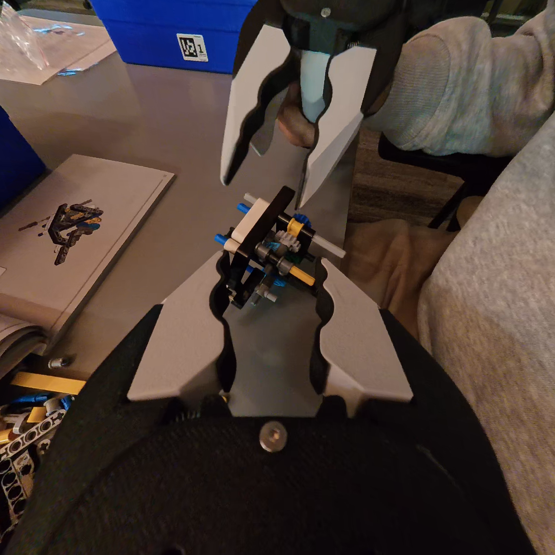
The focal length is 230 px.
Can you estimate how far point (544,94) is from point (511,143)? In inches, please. around 1.5 inches
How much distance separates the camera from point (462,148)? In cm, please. around 24.8 centimeters
